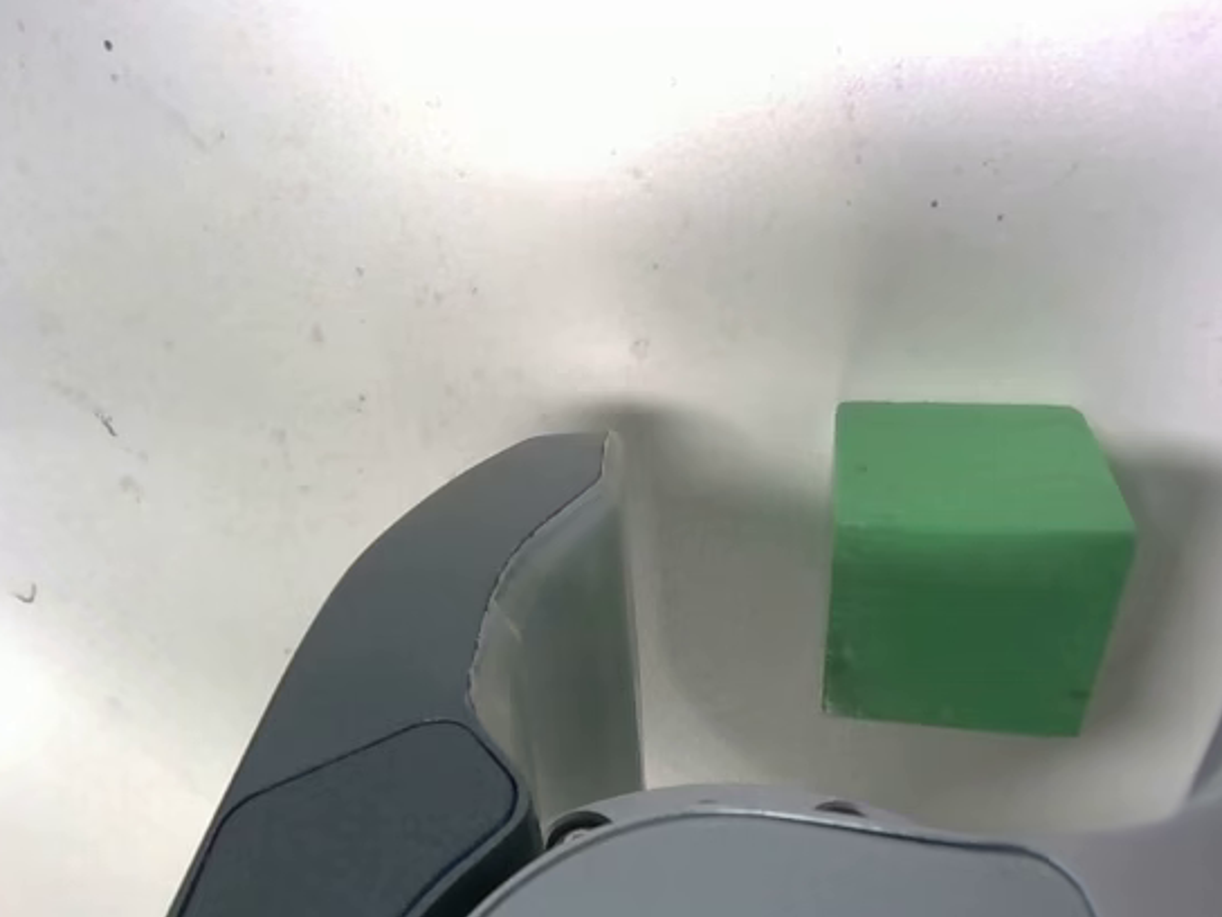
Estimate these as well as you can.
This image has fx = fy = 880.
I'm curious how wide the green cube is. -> 1.6 inches
